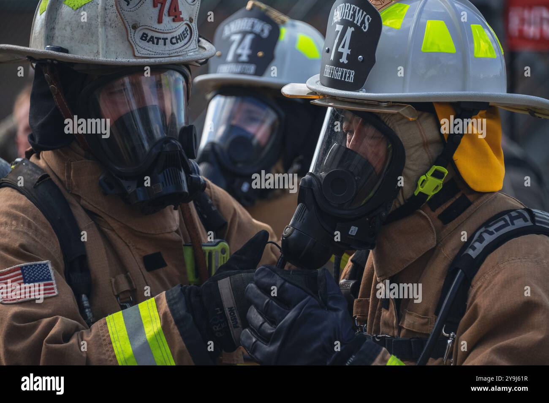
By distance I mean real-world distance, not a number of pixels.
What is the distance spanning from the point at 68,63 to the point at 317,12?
18.7 feet

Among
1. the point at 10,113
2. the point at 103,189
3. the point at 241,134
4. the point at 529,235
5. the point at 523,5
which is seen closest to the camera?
the point at 529,235

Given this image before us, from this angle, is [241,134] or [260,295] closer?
[260,295]

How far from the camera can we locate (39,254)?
2.36 m

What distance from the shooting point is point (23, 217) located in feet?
7.86

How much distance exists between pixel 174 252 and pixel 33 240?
25.2 inches

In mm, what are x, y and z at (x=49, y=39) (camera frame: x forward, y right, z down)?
(2602, -904, -652)

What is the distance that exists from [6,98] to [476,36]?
7.42 m

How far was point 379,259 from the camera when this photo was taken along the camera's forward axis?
2400mm

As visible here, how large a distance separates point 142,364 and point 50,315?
37 cm

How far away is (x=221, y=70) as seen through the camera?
14.8 ft

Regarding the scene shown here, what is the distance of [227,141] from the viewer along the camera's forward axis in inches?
172

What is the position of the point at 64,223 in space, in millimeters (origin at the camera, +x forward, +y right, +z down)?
(2469, -800, 84)

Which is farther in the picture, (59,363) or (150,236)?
(150,236)

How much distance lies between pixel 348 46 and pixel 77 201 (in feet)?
4.03

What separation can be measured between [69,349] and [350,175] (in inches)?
44.3

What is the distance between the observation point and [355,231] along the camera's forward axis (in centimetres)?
228

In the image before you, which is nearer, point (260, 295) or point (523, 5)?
point (260, 295)

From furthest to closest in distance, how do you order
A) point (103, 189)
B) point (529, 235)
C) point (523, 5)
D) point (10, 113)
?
point (10, 113)
point (523, 5)
point (103, 189)
point (529, 235)

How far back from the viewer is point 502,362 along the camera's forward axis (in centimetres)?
188

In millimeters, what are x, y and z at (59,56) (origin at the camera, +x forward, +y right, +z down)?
(2504, -829, -560)

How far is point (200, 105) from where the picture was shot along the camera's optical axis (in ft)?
27.3

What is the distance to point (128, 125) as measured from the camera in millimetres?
2604
